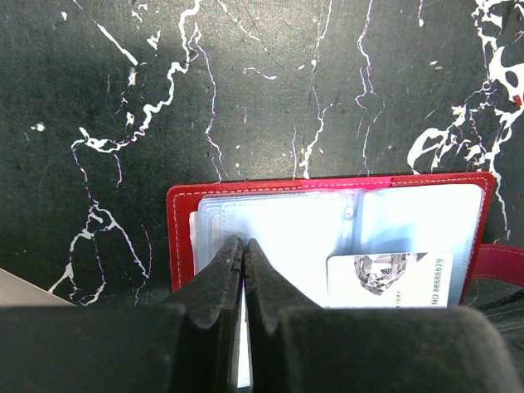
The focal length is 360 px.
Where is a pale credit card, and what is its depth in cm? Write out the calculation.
Position in the image: (394, 279)
Edges: (327, 279), (449, 279)
Size in the image = 449 - 327 = 122 px
Real size ≈ 5.5 cm
Distance = focal length * real size / size in the image = 360 * 5.5 / 122 = 16.2 cm
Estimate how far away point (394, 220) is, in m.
0.165
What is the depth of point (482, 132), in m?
0.169
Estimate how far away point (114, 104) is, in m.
0.132
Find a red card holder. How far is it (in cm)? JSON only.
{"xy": [184, 195], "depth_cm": 15.0}
